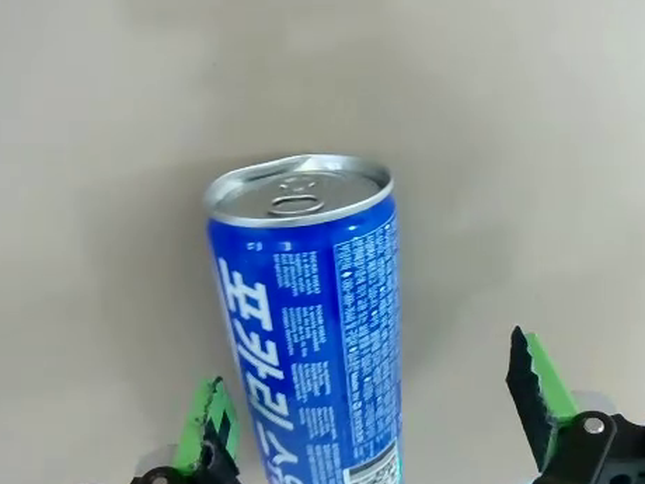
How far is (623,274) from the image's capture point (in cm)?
22.5

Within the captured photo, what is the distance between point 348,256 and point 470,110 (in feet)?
0.269

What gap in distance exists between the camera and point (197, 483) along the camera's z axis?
0.327 ft

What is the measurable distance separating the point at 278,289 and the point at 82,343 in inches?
3.52

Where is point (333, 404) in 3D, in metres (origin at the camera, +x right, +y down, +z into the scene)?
(0.003, 0.045, 0.137)

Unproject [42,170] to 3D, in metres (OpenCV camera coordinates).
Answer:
(-0.086, -0.022, 0.139)

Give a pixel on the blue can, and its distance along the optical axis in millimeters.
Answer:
(309, 333), 127 millimeters

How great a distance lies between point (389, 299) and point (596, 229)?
129 millimetres

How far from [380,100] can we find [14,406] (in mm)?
178

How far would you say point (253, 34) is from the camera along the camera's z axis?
14.1 centimetres

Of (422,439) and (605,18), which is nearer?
(605,18)

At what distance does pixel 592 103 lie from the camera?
181 millimetres

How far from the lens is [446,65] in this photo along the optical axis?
0.525 feet

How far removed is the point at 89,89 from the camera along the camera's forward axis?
13.4cm

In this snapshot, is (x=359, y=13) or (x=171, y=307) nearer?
(x=359, y=13)

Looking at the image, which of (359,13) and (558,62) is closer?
(359,13)

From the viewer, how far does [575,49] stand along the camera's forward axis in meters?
0.170

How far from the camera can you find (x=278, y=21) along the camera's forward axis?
142 millimetres
